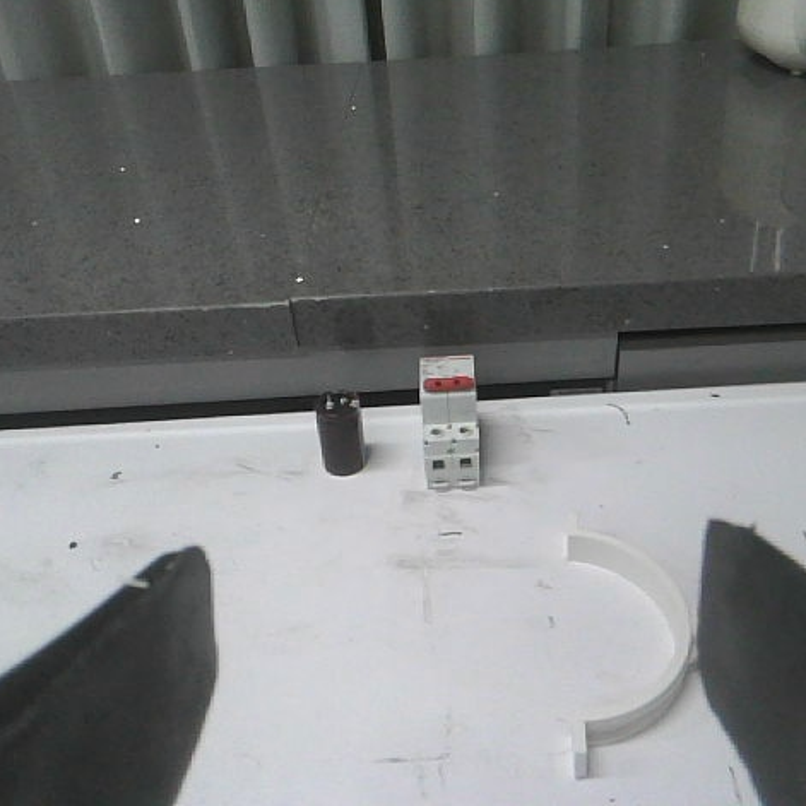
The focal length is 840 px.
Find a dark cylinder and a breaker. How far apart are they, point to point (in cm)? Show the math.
Dark cylinder: pixel (336, 408), depth ≈ 53.6 cm
Breaker: pixel (445, 391), depth ≈ 51.7 cm
Difference across the image ≈ 7.1 cm
Depth difference = 53.6 - 51.7 = 1.9 cm
Straight-line distance = √(difference across the image² + depth difference²) = √(7.1² + 1.9²) = 7.3 cm
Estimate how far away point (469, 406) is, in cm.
52.2
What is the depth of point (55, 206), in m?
0.726
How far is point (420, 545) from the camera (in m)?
0.505
